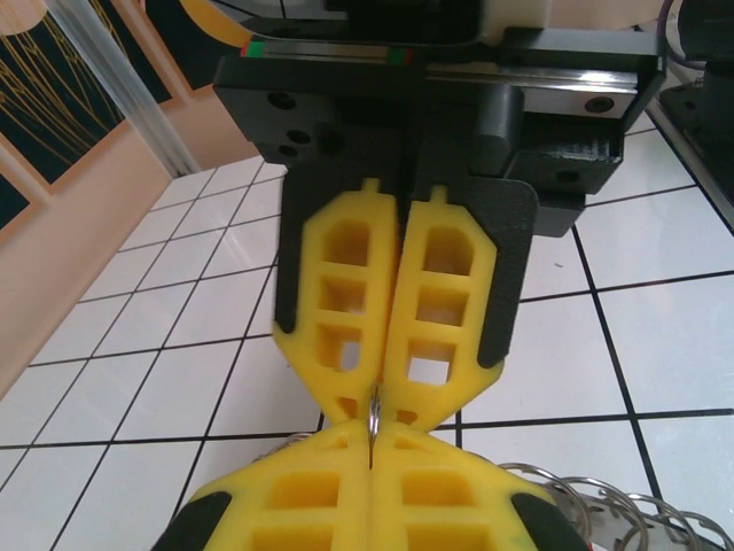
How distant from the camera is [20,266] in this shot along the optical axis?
0.573 metres

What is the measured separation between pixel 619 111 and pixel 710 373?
22.8cm

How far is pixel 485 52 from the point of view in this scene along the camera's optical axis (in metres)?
0.102

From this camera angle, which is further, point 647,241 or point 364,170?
point 647,241

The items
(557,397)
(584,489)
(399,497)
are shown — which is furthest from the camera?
(557,397)

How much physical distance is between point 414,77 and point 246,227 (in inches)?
19.85

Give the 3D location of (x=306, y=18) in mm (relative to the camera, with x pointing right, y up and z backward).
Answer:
(-14, 60, -105)

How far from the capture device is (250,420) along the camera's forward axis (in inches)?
13.86

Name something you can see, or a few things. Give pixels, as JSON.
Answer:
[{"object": "thin small ring", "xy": [373, 416]}]

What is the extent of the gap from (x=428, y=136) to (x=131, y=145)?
2.698ft

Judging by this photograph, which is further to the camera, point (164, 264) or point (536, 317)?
point (164, 264)

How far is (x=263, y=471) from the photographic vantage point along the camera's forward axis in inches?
2.78

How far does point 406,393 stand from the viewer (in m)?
0.101

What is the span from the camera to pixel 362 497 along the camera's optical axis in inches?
2.50

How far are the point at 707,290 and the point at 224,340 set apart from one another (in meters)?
0.389

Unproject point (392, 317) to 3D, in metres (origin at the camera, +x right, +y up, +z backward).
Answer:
(0.006, -0.009, -0.100)

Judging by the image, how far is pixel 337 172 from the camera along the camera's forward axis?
103 mm

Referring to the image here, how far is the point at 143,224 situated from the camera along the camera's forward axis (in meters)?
0.701
